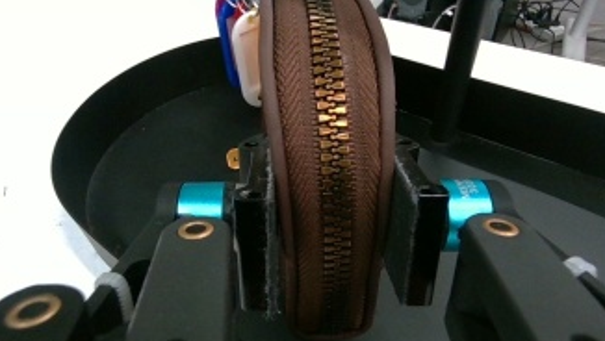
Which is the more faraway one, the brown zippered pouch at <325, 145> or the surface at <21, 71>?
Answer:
The surface at <21, 71>.
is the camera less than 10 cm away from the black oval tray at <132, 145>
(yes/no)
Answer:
No.
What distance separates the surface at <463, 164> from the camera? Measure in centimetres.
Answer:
18.6 cm.
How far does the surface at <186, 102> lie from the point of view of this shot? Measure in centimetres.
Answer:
23.9 cm.
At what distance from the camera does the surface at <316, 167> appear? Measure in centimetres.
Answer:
8.1 cm.
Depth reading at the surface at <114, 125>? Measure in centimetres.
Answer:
21.1 cm.
